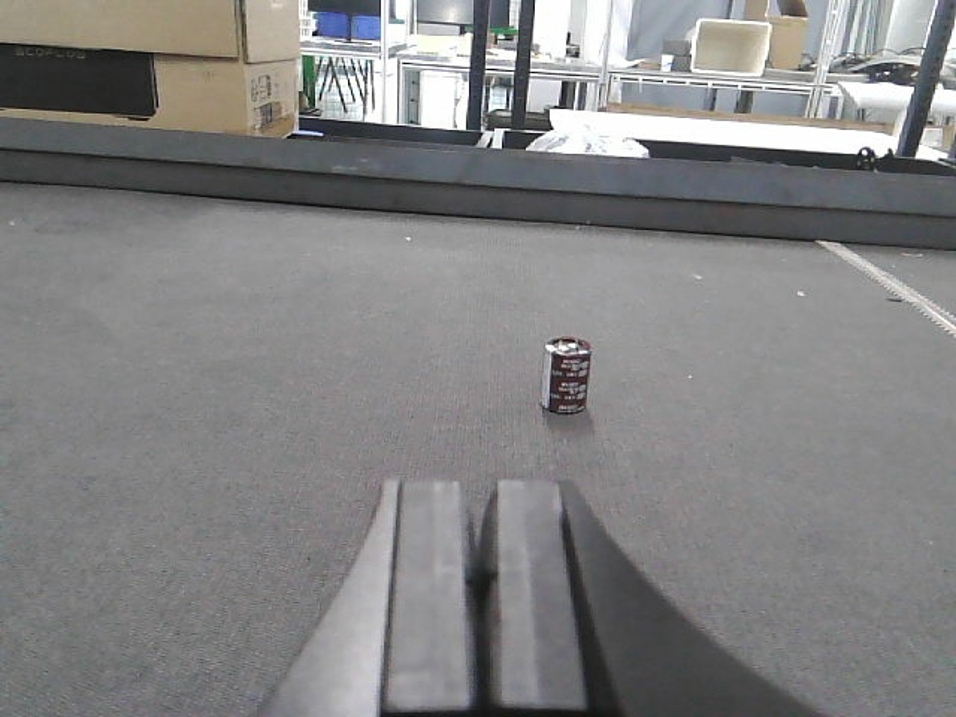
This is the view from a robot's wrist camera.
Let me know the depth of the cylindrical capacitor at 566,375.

45.6 centimetres

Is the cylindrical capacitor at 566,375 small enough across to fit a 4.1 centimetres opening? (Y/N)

Y

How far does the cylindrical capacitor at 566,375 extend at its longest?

4.9 centimetres

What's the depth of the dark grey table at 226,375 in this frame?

49.0 centimetres

